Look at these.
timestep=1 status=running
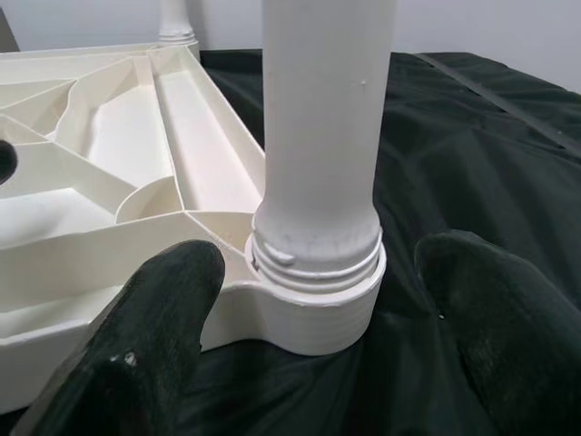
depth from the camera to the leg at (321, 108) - 10 centimetres
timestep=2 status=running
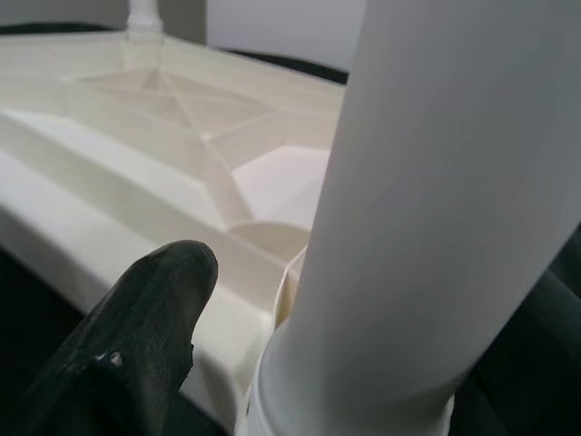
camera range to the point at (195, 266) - 8 centimetres
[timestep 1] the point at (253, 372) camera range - 13 centimetres
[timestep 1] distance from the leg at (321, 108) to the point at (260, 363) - 9 centimetres
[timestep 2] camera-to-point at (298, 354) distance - 7 centimetres
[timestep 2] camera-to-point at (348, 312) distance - 6 centimetres
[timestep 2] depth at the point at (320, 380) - 7 centimetres
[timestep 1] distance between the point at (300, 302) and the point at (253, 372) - 3 centimetres
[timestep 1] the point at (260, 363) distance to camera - 14 centimetres
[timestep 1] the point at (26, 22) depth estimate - 51 centimetres
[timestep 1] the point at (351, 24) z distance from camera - 9 centimetres
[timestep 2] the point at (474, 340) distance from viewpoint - 6 centimetres
